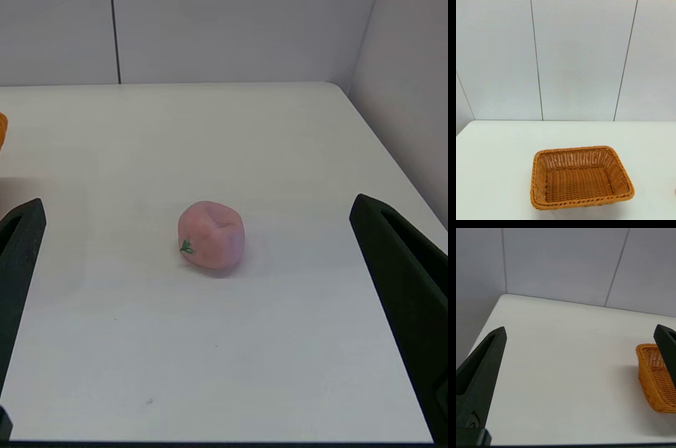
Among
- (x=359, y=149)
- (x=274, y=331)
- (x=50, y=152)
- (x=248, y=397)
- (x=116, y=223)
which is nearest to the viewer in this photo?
(x=248, y=397)

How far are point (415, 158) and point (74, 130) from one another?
1.474 ft

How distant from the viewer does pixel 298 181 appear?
1.654 ft

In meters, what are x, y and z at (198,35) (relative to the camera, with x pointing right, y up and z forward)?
(-0.038, 0.285, 0.613)

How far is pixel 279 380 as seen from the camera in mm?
316

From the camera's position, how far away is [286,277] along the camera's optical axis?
1.289ft

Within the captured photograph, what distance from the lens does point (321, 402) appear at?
1.010 ft

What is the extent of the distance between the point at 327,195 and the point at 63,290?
1.028 feet

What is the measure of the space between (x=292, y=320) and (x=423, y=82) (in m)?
0.373

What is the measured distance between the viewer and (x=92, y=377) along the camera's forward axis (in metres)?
0.287

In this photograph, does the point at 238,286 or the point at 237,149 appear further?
the point at 237,149

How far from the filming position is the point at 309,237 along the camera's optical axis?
0.438 metres

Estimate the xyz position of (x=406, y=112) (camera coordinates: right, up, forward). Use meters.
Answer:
(0.237, 0.148, 0.586)

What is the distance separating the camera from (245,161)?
52.0 centimetres

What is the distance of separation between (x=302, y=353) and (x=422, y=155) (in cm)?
34.5

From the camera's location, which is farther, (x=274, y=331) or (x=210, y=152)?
(x=210, y=152)

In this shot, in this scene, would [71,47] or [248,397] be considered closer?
[248,397]

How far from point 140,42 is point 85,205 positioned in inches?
12.39

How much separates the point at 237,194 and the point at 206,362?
0.212 m

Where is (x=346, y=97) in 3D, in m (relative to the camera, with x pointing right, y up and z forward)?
(0.192, 0.202, 0.699)

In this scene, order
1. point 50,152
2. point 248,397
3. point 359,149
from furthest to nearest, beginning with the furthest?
point 359,149 > point 50,152 > point 248,397

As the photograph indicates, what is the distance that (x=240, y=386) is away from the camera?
30.5cm

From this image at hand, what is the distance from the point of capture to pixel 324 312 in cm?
37.0
